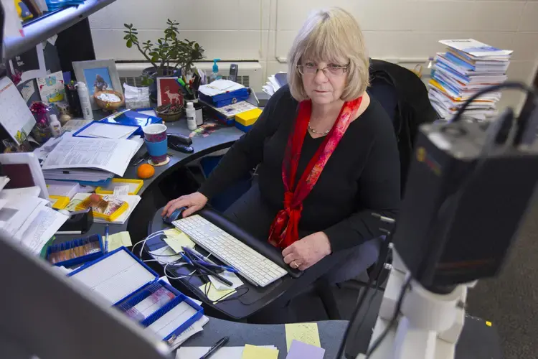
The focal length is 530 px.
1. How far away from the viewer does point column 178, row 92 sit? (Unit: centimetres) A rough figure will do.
250 cm
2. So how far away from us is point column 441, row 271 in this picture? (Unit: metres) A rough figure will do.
0.87 m
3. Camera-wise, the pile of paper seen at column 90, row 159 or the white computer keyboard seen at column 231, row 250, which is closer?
the white computer keyboard
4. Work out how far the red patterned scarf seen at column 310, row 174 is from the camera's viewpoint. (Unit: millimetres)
1815 mm
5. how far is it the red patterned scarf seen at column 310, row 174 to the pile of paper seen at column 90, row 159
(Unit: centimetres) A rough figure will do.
80 cm
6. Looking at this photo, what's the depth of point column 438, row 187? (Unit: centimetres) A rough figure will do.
83 cm
